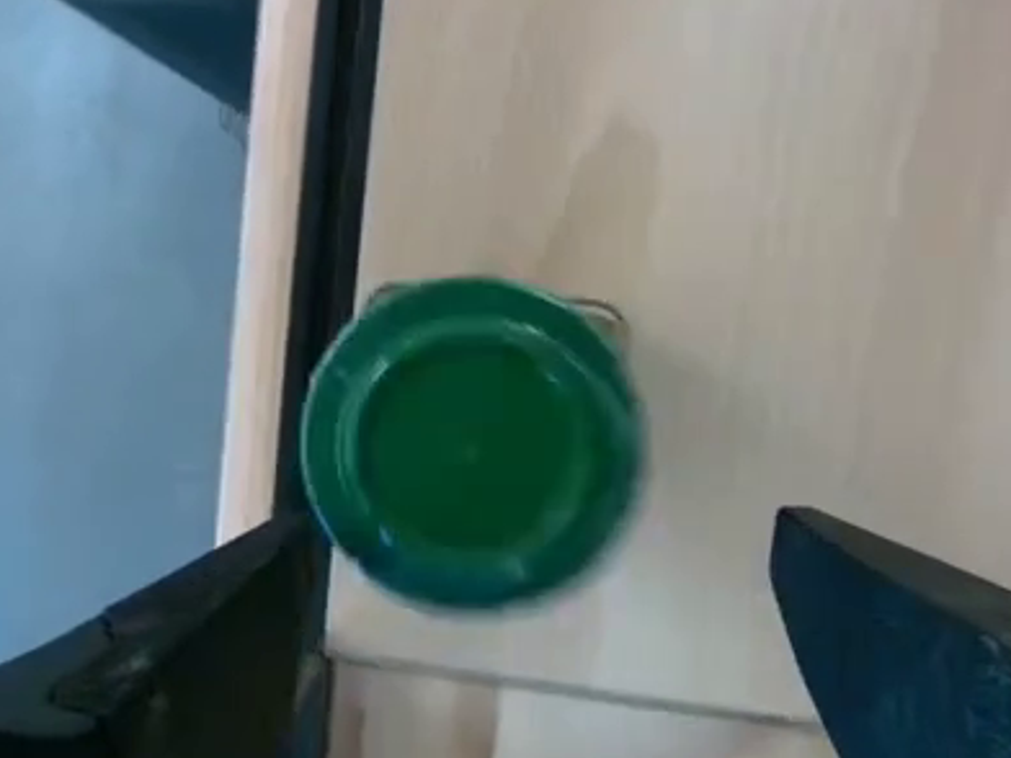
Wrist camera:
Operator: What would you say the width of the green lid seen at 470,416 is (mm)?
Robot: Around 43 mm.
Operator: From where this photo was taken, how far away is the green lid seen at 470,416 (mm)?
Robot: Around 103 mm.
